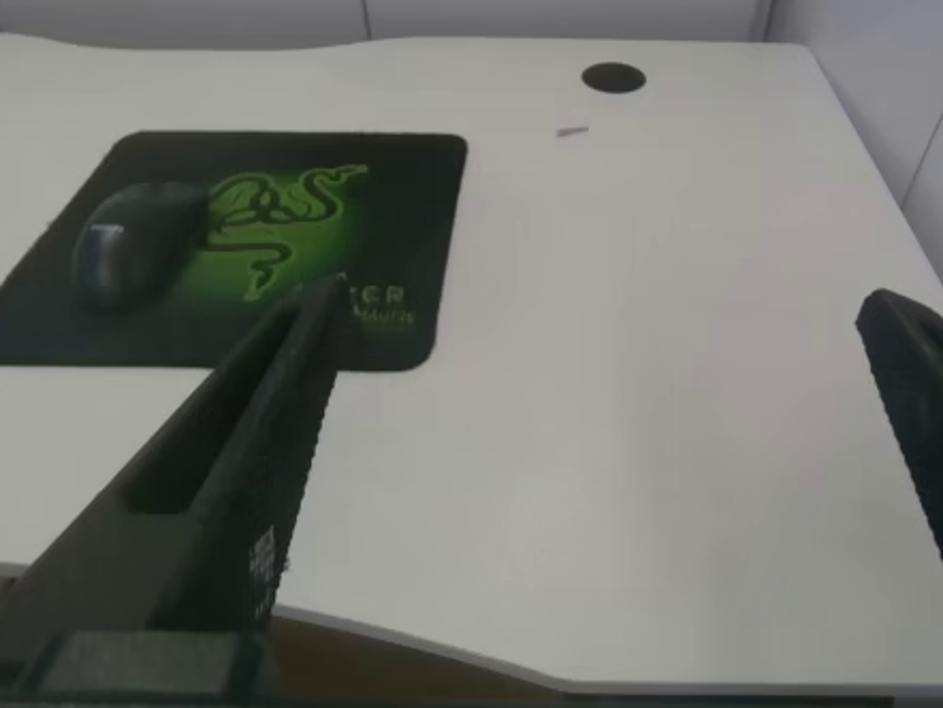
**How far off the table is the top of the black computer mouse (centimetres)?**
3.8

